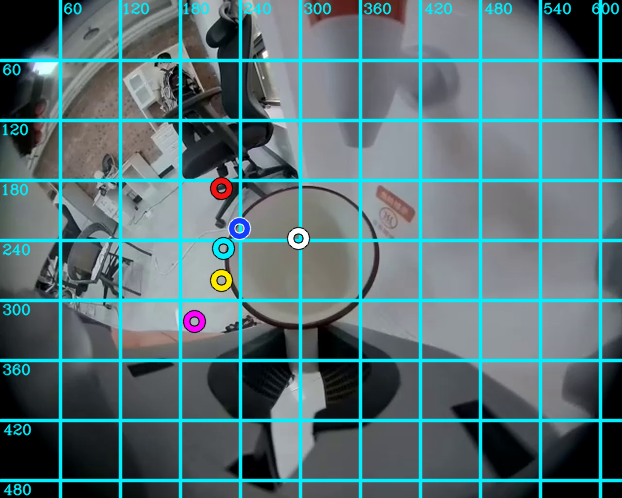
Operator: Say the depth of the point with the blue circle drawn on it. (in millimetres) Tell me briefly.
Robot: The point with the blue circle drawn on it sits about 88 mm away.
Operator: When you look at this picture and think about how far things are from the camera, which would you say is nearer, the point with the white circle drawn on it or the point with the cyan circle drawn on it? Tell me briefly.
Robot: The point with the white circle drawn on it is the nearer one.
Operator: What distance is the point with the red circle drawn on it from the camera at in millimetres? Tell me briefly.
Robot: The point with the red circle drawn on it sits about 1046 mm away.
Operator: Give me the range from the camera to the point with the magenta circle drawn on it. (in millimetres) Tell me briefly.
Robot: The camera is 670 mm from the point with the magenta circle drawn on it.
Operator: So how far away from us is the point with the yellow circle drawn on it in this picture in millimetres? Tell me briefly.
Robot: The point with the yellow circle drawn on it sits about 754 mm away.
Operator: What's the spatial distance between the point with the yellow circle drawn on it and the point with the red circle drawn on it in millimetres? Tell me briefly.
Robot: It's about 769 mm.
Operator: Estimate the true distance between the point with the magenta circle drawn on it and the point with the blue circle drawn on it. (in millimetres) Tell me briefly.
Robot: 955 mm or so.
